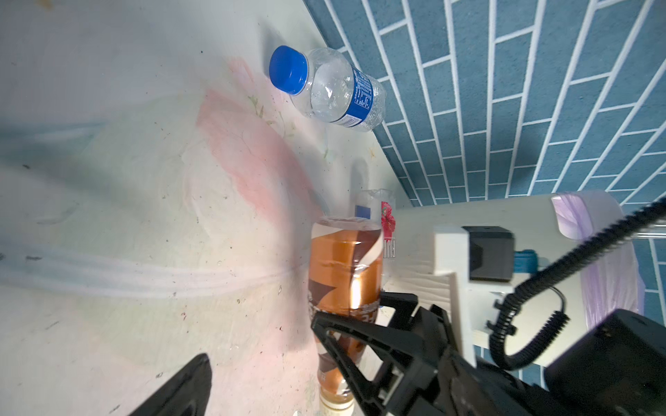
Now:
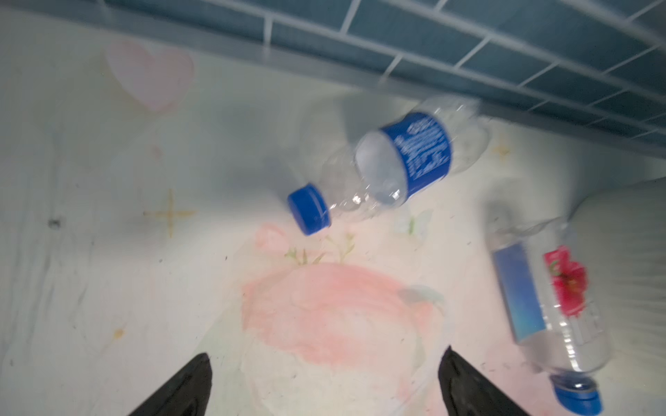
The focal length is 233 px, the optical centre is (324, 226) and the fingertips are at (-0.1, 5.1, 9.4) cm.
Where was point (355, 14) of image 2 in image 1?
out of view
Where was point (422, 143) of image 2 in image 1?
[363, 85]
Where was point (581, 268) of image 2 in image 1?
[394, 220]
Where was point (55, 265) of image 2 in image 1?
out of view
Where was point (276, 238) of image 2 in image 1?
[246, 78]
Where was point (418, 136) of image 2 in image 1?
[362, 80]
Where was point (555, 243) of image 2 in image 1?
[387, 201]
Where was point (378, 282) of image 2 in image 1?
[300, 172]
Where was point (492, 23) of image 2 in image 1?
[393, 68]
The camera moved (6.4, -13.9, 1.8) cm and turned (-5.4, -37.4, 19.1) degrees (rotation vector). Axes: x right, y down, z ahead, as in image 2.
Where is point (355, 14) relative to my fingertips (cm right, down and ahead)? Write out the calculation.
Same point in image 1: out of view, so can't triangulate
Depth ≈ 18.4 cm
Right of the camera ≈ 2.4 cm
Down from the camera ≈ -15.7 cm
From the fingertips = (right, down, depth) - fingertips = (2.4, -15.7, 18.4) - (-0.1, 5.1, 9.4) = (2.5, -20.8, 9.0) cm
Would the fingertips close on that exact spot? no
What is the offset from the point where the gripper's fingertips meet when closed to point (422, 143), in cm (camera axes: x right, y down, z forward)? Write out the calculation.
Same point in image 1: (363, 85)
Lens distortion: small
With the camera's turn undone = (363, 85) rotated by (5.4, 37.4, -19.1) degrees = (491, -42)
Shift in y = -42 - 143 = -185 px
Pixels from centre = -42 - 226 = -268 px
Depth = (focal length × move down - pixels from centre × move ahead) / shift = (233 × (-13.9) - (-268) × 1.8) / (-185) = (-3238.7 - (-482.4)) / (-185) = -2756.3 / (-185) = 14.9 cm
Right of the camera ≈ 6.3 cm
Down from the camera ≈ -5.0 cm
From the fingertips = (right, down, depth) - fingertips = (6.3, -5.0, 14.9) - (-0.1, 5.1, 9.4) = (6.4, -10.1, 5.5) cm
Would the fingertips close on that exact spot? no
